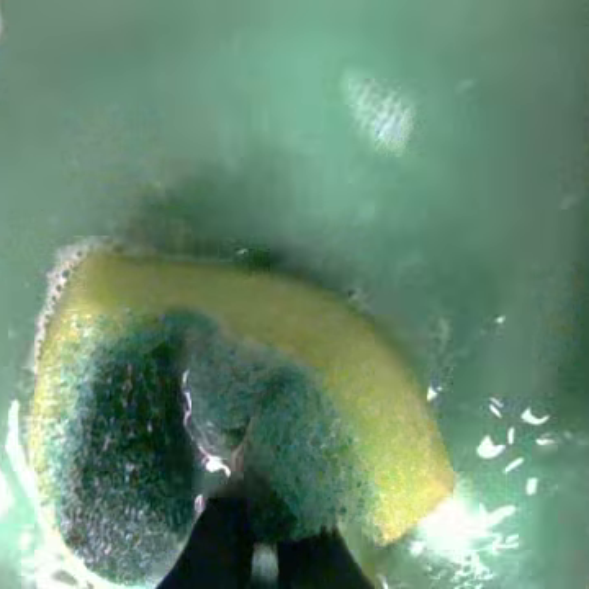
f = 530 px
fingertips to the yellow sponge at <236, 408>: 21 millimeters
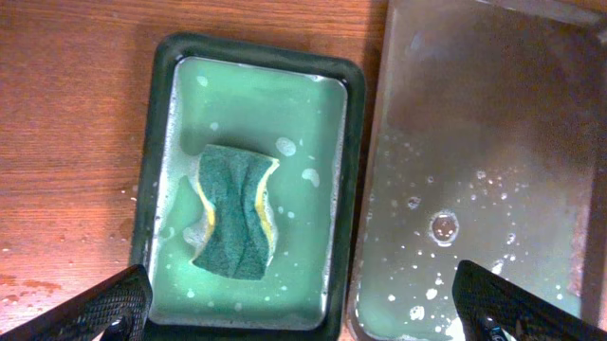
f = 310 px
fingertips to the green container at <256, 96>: 244 millimeters
